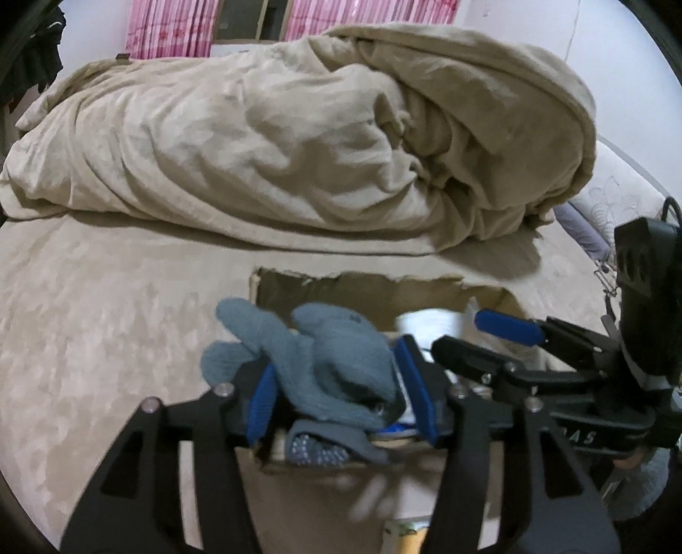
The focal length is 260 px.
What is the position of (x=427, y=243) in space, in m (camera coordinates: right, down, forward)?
(0.127, -0.047, 0.359)

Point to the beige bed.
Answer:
[106,307]

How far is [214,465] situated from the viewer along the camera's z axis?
4.7cm

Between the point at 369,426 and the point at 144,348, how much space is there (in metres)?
0.190

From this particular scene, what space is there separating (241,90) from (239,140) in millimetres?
75

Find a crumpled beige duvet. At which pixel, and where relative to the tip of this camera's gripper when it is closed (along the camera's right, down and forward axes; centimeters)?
(320,141), offset (-1.8, -16.5, 9.8)

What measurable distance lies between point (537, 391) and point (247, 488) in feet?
0.585

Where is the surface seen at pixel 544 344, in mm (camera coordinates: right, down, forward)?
(147, 49, 140)

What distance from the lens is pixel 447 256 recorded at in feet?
1.216

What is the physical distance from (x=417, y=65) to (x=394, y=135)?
102mm

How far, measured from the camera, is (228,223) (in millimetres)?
269

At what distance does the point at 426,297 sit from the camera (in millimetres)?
218

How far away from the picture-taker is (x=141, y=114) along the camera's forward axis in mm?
203

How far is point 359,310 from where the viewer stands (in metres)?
0.210

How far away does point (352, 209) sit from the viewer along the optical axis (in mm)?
283

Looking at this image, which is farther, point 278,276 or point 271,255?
point 271,255

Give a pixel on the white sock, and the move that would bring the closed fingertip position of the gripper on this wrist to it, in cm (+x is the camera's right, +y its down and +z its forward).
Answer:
(426, 326), offset (6.7, 0.4, 6.0)

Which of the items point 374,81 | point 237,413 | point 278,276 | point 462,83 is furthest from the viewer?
point 374,81

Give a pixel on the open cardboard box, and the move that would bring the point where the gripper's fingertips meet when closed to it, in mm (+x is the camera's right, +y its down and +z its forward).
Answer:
[366, 285], offset (21, -28, 65)

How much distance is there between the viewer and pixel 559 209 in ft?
2.678

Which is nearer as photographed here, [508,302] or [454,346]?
[454,346]
